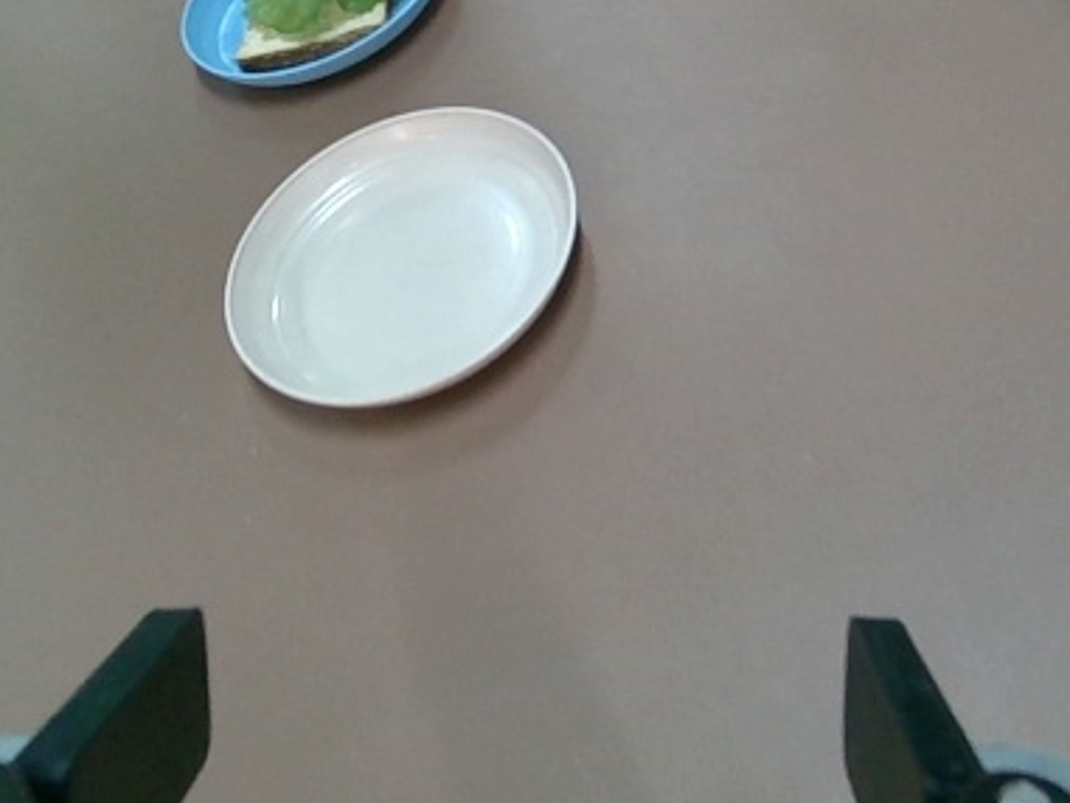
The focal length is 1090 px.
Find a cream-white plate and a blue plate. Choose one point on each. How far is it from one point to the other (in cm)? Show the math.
Cream-white plate: at (411, 248), depth ≈ 59.8 cm
Blue plate: at (217, 4), depth ≈ 78.1 cm
Offset in the image plane ≈ 24.7 cm
Depth offset = 78.1 - 59.8 = 18.3 cm
Straight-line distance = sqrt(offset in the image plane^2 + depth offset^2) = sqrt(24.7^2 + 18.3^2) = 30.7 cm
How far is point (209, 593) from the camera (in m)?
0.50
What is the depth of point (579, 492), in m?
0.49
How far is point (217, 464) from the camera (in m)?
0.55
